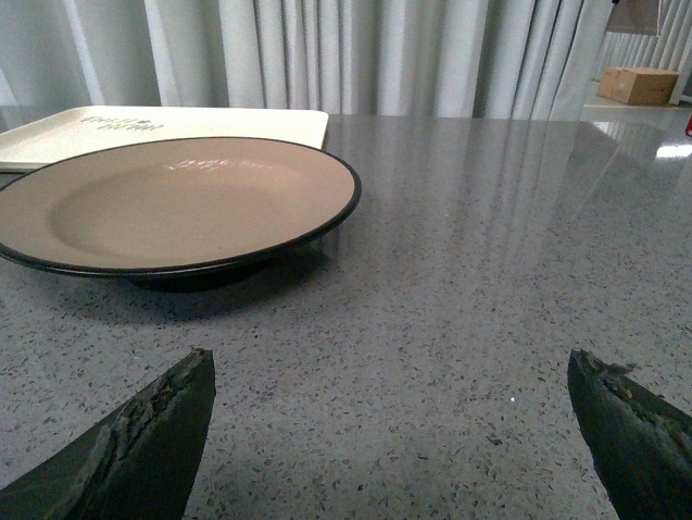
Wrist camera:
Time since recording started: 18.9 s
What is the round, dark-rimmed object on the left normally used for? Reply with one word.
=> Serving
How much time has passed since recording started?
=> 18.9 seconds have passed since recording started.
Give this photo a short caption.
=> Shallow dish on a speckled surface
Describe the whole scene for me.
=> A round, shallow pinkish-beige dish with a dark rim sits on a speckled grey surface, with a flat cream-coloured item behind it. Pale curtains hang along the back, and a brown box is visible at the upper right. Two dark gripper fingers reach in from the bottom corners.
Let me know the depth of the plate located at (163, 207). (Unit: centimetres) Just the number.
=> 30.7
dist the spot at pixel (587, 360) to the plate located at (163, 207) (centimetres)? Just the number.
=> 28.7
